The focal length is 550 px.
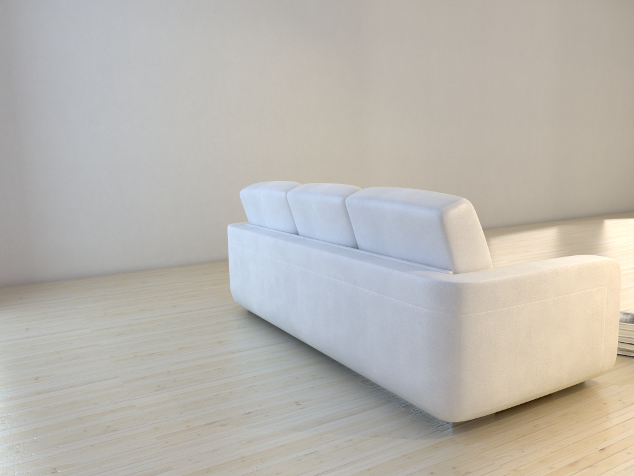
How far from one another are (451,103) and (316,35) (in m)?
2.00

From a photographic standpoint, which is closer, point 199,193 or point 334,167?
point 199,193

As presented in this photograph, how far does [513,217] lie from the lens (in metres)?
7.51

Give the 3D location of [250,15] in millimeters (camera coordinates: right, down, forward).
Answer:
(-643, -2150, 5303)

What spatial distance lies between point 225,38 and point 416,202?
3823mm

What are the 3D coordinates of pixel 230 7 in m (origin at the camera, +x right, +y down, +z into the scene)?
(-0.82, -2.18, 5.19)

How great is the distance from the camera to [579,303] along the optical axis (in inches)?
83.1

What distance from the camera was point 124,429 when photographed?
2056mm

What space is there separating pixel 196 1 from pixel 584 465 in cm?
479

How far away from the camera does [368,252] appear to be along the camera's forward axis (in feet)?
7.82

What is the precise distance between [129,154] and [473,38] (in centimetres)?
441

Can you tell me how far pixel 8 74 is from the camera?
14.3 ft

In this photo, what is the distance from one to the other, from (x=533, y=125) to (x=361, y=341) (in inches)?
245

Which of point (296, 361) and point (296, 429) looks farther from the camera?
point (296, 361)

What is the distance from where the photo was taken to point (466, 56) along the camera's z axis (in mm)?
6750

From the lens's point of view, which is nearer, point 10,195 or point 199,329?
point 199,329

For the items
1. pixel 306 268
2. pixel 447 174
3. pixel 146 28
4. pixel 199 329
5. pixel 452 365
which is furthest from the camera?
pixel 447 174

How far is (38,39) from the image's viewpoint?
4.43 m

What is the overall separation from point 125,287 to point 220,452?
279 cm

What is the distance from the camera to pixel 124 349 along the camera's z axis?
293cm

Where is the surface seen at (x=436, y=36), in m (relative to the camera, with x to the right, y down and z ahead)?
(1.41, -2.37, 6.48)

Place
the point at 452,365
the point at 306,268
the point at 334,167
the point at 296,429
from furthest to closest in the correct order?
the point at 334,167, the point at 306,268, the point at 296,429, the point at 452,365

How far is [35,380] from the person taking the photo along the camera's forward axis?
2.55 meters
